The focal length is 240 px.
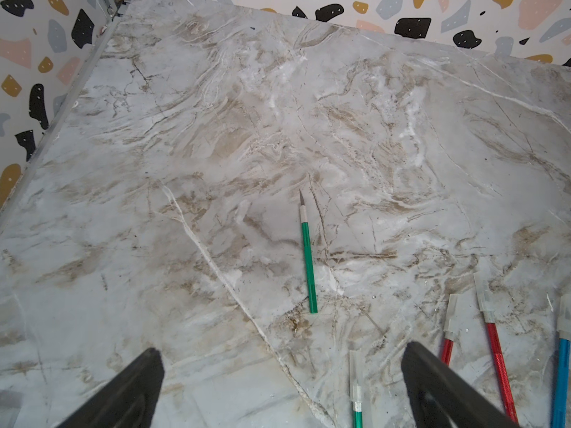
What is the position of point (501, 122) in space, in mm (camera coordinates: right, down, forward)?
(325, -129, 378)

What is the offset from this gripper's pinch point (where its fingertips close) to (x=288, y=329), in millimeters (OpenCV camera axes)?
(5, 57, 150)

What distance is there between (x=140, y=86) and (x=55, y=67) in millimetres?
146

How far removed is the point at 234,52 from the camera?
379 mm

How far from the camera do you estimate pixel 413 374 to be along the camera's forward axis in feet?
0.28

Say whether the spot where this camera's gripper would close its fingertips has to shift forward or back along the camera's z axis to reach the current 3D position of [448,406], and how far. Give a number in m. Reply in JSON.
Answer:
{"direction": "back", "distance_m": 0.024}

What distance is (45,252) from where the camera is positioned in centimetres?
24.8

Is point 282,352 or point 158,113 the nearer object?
point 282,352

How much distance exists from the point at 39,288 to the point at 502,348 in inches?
19.06

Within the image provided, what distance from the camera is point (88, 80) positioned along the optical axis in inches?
13.20

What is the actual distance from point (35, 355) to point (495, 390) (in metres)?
0.45

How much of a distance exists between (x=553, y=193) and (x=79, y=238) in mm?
595

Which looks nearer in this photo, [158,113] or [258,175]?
[258,175]

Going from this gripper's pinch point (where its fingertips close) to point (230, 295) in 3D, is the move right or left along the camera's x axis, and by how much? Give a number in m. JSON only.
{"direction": "left", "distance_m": 0.056}

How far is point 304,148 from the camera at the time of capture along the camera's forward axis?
12.82 inches

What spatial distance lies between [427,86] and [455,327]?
33.0 cm

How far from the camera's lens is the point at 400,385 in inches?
9.23

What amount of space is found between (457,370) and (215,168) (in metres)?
0.34

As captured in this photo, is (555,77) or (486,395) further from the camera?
(555,77)

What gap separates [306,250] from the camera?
10.63 inches

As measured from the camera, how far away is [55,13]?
13.74 inches

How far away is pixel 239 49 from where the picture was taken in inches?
15.08

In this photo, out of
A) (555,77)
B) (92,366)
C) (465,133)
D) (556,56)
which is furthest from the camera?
(556,56)

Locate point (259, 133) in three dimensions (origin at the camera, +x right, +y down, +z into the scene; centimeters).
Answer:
(-3.5, -10.1, 32.8)

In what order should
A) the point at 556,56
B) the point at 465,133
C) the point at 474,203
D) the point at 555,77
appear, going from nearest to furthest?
1. the point at 474,203
2. the point at 465,133
3. the point at 555,77
4. the point at 556,56

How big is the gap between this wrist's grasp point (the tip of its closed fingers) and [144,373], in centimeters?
4.8

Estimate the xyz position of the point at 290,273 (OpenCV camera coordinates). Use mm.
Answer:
(5, 62, 263)
